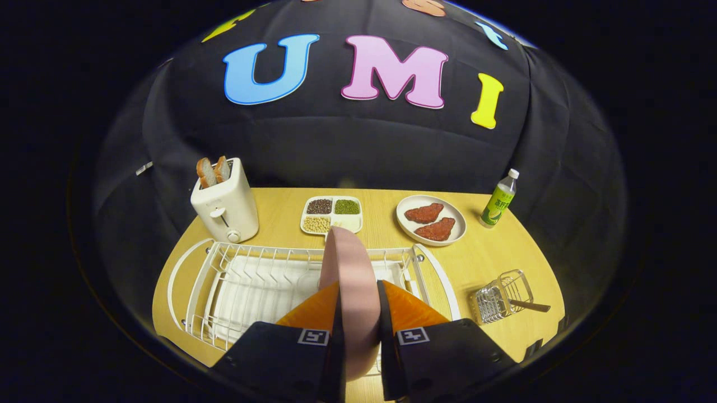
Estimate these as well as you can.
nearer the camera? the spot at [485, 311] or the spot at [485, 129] The nearer one is the spot at [485, 311].
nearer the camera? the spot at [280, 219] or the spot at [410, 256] The nearer one is the spot at [410, 256].
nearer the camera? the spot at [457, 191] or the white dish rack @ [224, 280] The nearer one is the white dish rack @ [224, 280].
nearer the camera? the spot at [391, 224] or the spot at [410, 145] The nearer one is the spot at [391, 224].
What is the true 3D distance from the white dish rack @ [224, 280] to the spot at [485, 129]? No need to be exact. Best guess: 39 inches.
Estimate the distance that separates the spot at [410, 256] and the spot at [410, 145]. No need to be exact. Roughly 17 inches in a straight line.
